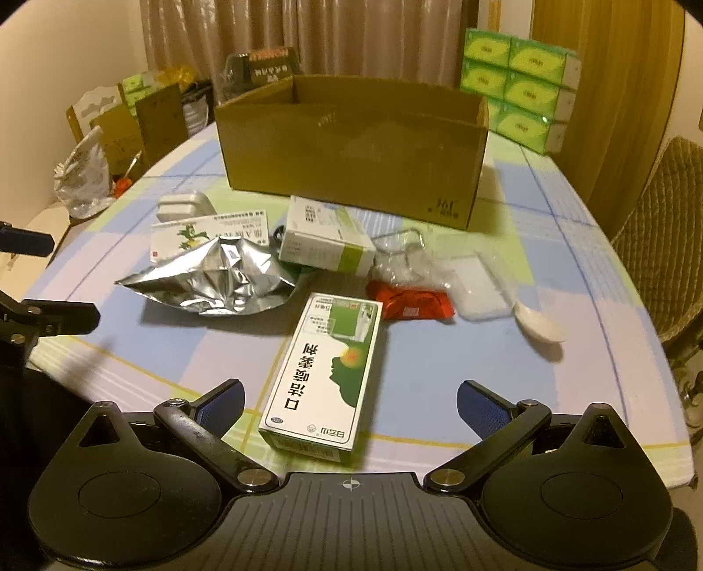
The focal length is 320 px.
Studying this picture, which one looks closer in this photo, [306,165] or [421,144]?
[421,144]

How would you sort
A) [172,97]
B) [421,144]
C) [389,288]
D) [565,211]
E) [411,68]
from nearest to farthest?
1. [389,288]
2. [421,144]
3. [565,211]
4. [172,97]
5. [411,68]

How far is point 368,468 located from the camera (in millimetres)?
177

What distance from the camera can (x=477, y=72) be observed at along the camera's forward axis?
552 millimetres

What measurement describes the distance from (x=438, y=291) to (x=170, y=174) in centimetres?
47.6

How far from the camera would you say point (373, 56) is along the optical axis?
118.7cm

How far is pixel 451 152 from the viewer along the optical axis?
28.7cm

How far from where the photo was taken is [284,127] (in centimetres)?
32.4

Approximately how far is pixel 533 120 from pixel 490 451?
0.681 m

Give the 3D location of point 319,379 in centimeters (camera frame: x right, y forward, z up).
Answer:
(-1.6, 18.7, -4.6)

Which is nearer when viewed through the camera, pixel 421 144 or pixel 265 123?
pixel 421 144

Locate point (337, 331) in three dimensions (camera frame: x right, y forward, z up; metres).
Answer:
(-0.007, 0.212, -0.020)

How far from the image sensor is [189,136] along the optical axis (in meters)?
1.255

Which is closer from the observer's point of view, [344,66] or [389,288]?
[389,288]

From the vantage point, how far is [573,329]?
24.5cm

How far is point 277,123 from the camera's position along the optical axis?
0.324 metres

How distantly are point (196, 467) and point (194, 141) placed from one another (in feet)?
2.260

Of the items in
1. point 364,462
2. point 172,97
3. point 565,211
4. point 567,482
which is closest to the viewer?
point 567,482

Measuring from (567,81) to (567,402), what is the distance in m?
0.597

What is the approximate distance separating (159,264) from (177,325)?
5.4 cm

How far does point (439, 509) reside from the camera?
0.150 feet

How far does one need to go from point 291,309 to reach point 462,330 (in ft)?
0.454

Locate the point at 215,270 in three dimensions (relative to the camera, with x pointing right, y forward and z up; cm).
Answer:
(-10.4, 24.2, 2.4)
